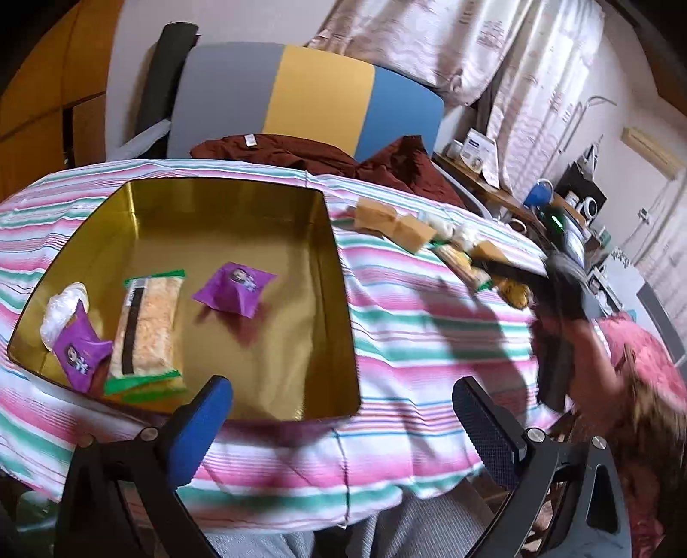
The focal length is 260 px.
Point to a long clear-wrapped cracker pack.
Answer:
(148, 328)

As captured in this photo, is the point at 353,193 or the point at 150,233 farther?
the point at 353,193

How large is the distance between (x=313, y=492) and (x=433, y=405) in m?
0.128

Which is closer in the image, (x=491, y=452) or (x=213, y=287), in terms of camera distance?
(x=491, y=452)

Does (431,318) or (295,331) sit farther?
(431,318)

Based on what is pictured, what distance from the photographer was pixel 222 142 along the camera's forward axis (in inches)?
28.30

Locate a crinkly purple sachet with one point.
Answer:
(80, 353)

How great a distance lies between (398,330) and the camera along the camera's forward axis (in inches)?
10.25

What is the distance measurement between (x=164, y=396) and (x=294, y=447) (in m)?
0.102

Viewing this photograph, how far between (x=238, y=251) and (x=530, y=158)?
1885 millimetres

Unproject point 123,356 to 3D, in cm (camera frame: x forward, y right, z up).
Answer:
(13.0, -14.8, -3.9)

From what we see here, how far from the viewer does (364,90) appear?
793 mm

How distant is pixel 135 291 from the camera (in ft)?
0.546

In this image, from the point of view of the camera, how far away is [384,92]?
815 millimetres

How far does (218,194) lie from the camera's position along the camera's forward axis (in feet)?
0.951

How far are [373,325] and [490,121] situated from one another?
4.877 feet

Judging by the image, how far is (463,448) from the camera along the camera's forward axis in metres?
0.192

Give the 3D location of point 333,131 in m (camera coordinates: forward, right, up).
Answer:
(0.873, -0.029, 0.650)

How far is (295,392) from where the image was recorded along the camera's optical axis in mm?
188
